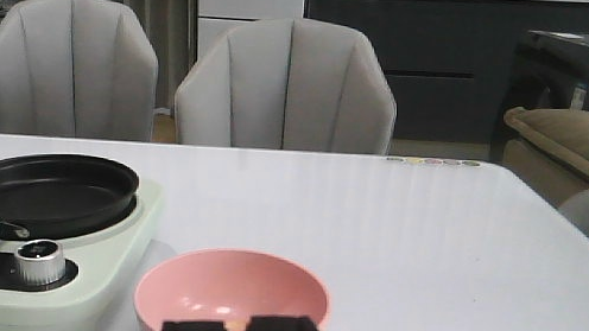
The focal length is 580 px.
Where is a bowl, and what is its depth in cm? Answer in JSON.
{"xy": [217, 285], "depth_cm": 43.9}
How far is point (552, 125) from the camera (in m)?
1.469
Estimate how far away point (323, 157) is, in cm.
89.3
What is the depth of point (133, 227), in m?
0.485
